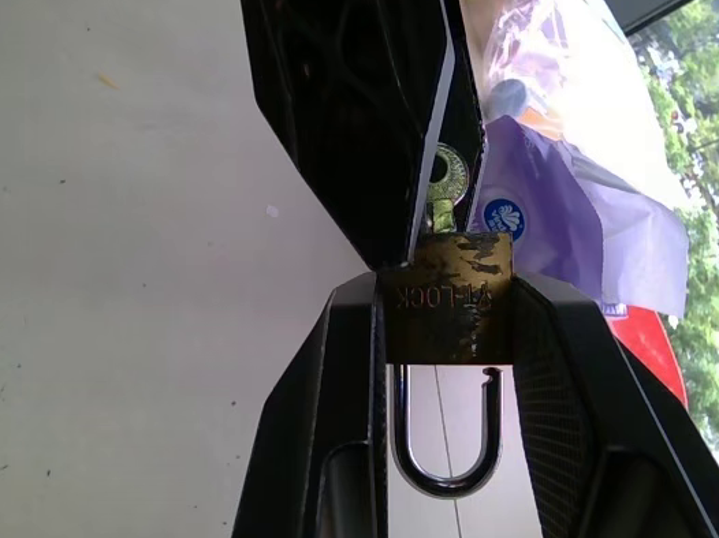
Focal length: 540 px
At which pixel can you see the brass padlock, and how far away, in centimeters? -> <450, 317>, 9.5 cm
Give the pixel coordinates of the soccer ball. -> I can't spot any soccer ball.
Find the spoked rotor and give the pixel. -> This photo doesn't show any spoked rotor.
Which object lies further away from the lens, the point at <647, 134> or the point at <12, 107>? -> The point at <647, 134>, it's more distant.
